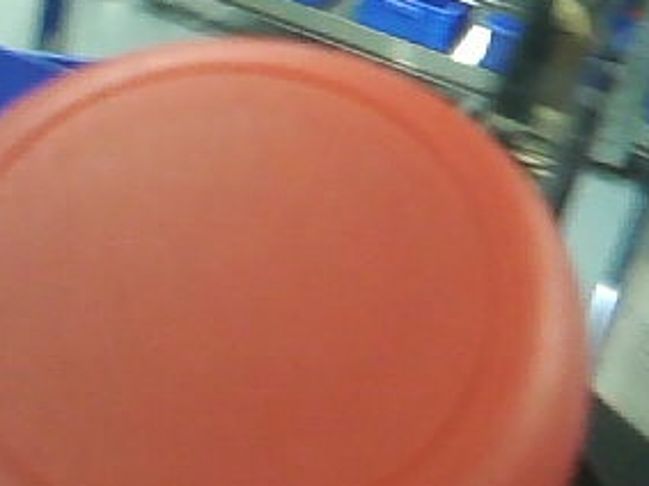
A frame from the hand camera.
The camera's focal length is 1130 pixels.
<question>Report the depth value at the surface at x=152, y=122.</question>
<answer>The depth at the surface at x=152, y=122 is 0.079 metres.</answer>
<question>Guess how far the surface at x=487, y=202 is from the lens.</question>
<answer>The surface at x=487, y=202 lies at roughly 0.078 metres from the camera.</answer>
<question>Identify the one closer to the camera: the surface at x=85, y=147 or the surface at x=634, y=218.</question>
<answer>Comparing how far the surface at x=85, y=147 and the surface at x=634, y=218 are from the camera, the nearer is the surface at x=85, y=147.</answer>
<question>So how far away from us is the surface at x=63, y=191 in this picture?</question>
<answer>The camera's distance to the surface at x=63, y=191 comes out to 0.076 metres.</answer>
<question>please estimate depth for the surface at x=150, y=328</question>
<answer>The camera's distance to the surface at x=150, y=328 comes out to 0.071 metres.</answer>
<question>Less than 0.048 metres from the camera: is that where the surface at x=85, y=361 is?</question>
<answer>No.</answer>
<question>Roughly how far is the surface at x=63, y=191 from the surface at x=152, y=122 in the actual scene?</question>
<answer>The Euclidean distance from the surface at x=63, y=191 to the surface at x=152, y=122 measures 0.008 metres.</answer>
